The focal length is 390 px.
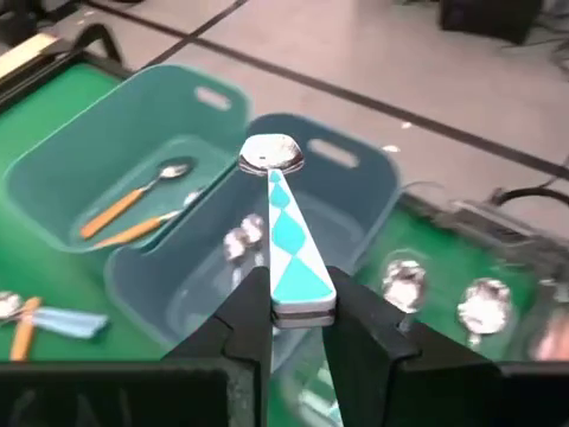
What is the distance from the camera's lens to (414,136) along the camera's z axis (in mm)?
1743

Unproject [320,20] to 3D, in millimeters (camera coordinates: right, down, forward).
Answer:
(215, -1174, 2363)

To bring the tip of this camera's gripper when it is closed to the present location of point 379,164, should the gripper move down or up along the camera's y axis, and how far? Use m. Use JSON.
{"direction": "up", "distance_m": 0.071}

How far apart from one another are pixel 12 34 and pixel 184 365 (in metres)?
3.130

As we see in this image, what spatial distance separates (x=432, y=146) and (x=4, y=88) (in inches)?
60.96

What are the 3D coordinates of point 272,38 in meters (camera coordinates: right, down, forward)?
(-0.079, -1.039, 2.285)

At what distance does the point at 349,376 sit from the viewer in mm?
80

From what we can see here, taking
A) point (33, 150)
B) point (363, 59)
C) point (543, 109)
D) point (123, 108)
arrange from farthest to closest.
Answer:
point (363, 59)
point (543, 109)
point (123, 108)
point (33, 150)

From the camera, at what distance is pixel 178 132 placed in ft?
1.888

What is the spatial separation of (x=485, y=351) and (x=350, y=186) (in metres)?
0.218

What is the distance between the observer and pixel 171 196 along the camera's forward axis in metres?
0.523

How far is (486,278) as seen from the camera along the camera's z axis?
1.420ft

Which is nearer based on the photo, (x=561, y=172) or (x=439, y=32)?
(x=561, y=172)

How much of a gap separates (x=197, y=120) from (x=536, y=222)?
128.5 cm

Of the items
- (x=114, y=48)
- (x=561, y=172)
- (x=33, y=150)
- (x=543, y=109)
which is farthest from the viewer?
(x=543, y=109)

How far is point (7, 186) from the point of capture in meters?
0.394

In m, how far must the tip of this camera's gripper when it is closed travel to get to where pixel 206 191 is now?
0.343

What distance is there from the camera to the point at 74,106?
2.146 ft

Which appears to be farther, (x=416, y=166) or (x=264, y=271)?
(x=416, y=166)

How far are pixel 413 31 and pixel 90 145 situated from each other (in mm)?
2220

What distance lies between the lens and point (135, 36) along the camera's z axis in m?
2.415

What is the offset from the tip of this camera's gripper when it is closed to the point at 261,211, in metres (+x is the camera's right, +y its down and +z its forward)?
(-0.034, -0.022, 0.390)

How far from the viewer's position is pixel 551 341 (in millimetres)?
384

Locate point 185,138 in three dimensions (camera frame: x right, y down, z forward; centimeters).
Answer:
(-15.3, -11.5, 58.0)

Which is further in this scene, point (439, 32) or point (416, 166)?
point (439, 32)

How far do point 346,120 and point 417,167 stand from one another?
411 mm

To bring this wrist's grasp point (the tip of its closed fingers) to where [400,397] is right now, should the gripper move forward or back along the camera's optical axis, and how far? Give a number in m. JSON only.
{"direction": "back", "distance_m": 0.051}
